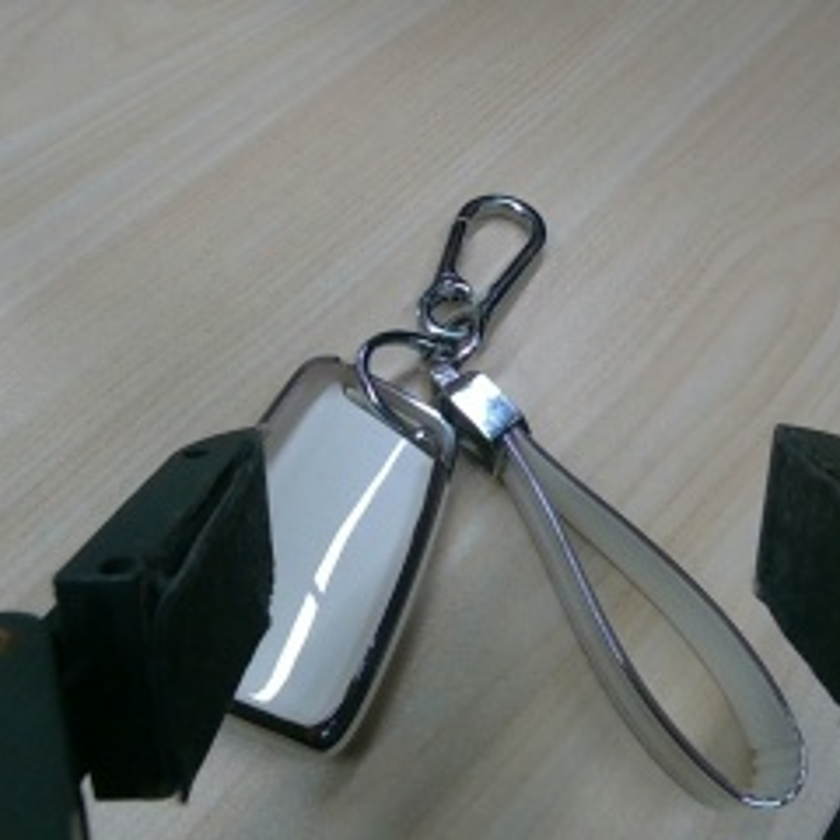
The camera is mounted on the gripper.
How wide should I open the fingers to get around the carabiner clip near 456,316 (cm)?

About 1.8 centimetres across.

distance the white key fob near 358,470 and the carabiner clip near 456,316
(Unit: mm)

About 44 millimetres, straight-line.

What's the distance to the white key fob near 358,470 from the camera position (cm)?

It's about 14.3 centimetres away.

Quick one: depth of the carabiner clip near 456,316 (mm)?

167 millimetres, roughly.

